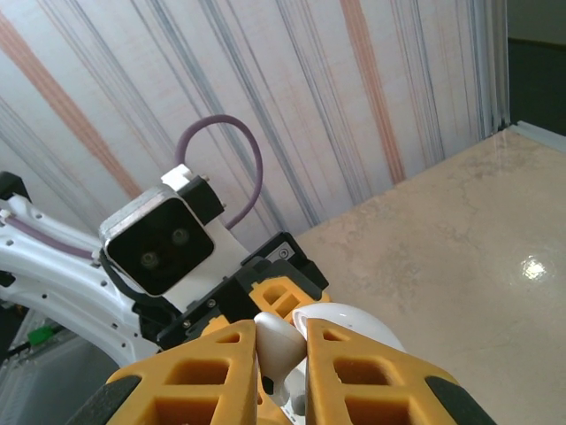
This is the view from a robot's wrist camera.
What depth does the camera see the earbud @ <279, 341> at in centimeters? Tell me briefly.
=> The depth of the earbud @ <279, 341> is 8.7 centimeters.
Camera-to-pixel <561, 127> range in centimeters? Tell me briefly.
=> Pixel <561, 127> sits 185.2 centimeters from the camera.
What distance separates the case lid @ <363, 326> from the camera in centimeters? Use a full sentence.
=> Seen from the camera, the case lid @ <363, 326> lies at a depth of 10.7 centimeters.
which one is more distant pixel <165, 399> or pixel <167, 273>
Use a full sentence.
=> Comparing pixel <167, 273> and pixel <165, 399>, the more distant object is pixel <167, 273>.
distance from camera to pixel <451, 59> in centimeters? Tell me briefly.
=> The scene depth at pixel <451, 59> is 70.5 centimeters.
